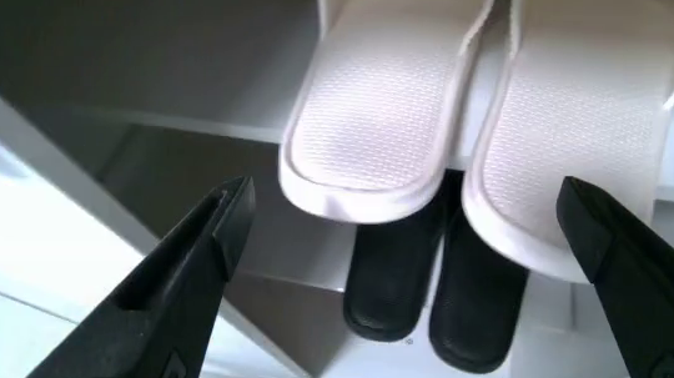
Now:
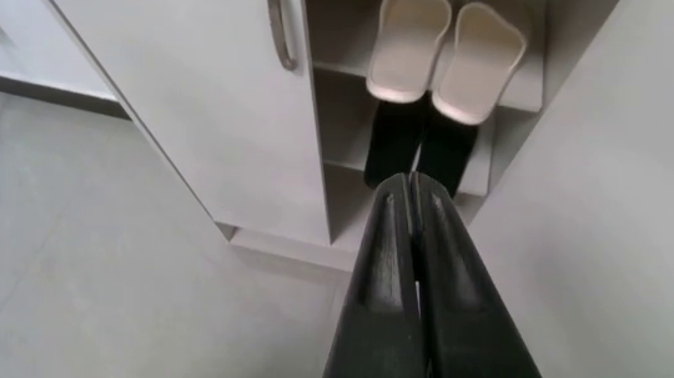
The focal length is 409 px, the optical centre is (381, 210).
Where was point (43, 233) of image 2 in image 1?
out of view
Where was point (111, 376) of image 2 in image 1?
out of view
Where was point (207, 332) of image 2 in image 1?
out of view
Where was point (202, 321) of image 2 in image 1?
out of view
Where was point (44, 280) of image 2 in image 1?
out of view
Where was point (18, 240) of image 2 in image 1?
out of view
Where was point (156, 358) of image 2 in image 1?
out of view
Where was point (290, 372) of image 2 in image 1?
out of view
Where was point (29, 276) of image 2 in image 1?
out of view
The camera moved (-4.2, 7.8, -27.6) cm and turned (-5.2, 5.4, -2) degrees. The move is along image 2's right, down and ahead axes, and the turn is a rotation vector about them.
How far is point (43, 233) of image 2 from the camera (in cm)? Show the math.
Same point in image 1: out of view, so can't triangulate
Estimated depth ≈ 96.9 cm
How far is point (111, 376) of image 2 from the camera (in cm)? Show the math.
Same point in image 1: out of view, so can't triangulate
Estimated depth ≈ 87.7 cm
